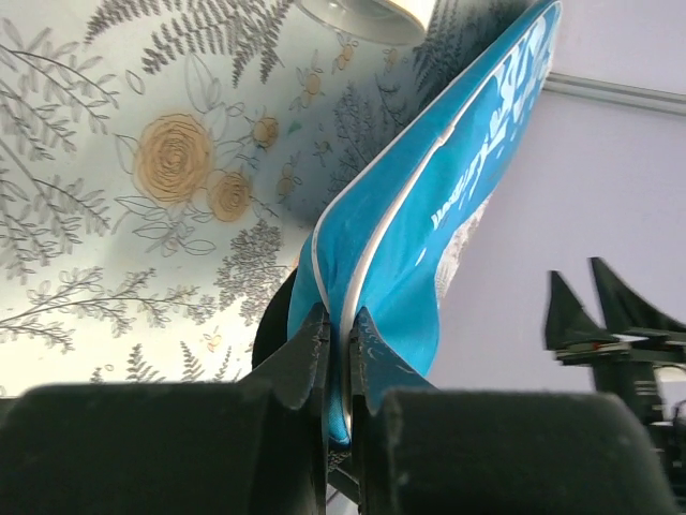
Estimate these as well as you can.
### In terms of depth, which comes first from the camera: the spot at x=646, y=377 or the spot at x=571, y=262?
Should be the spot at x=646, y=377.

### Compute the depth of the spot at x=466, y=127 in camera coordinates.
About 22.9 centimeters.

### Who's farther from the camera here, the spot at x=43, y=143 or the spot at x=351, y=347?
The spot at x=43, y=143 lies farther out.

